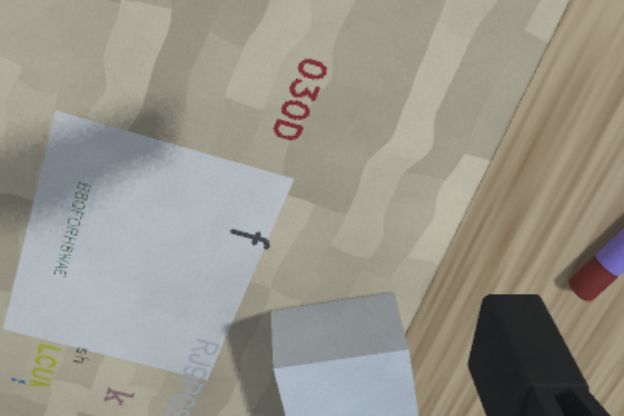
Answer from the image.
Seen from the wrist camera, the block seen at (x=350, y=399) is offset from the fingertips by 4.5 cm to the right.
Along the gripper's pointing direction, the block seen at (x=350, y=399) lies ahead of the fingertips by 8.3 cm.
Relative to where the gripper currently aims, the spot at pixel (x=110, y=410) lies 4.2 cm to the left and 15.3 cm down.
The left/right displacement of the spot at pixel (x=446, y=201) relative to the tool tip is 7.6 cm to the right.
